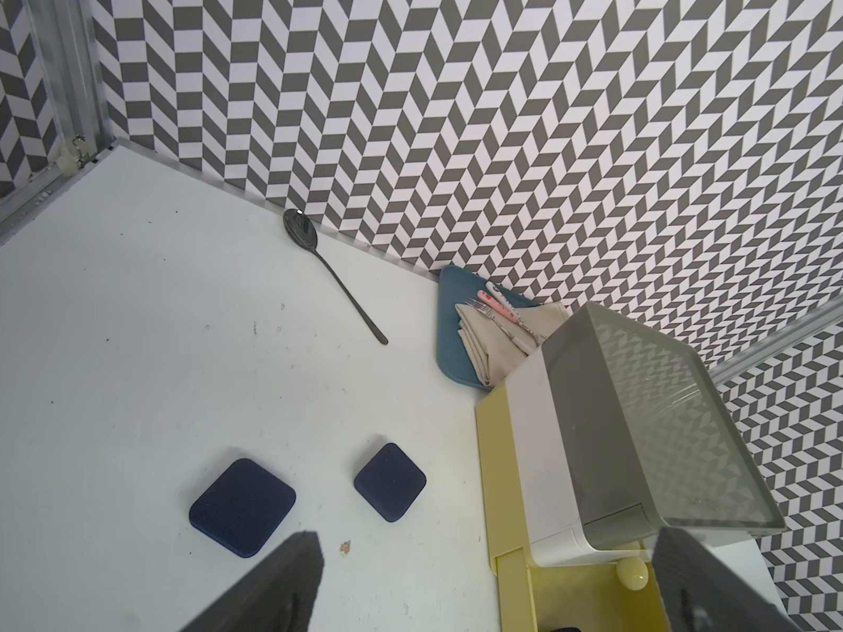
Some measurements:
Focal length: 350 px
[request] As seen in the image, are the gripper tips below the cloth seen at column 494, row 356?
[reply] yes
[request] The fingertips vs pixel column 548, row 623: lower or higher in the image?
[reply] higher
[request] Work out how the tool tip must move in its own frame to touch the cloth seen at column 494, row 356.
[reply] 0.036 meters right / 0.169 meters down / 0.390 meters forward
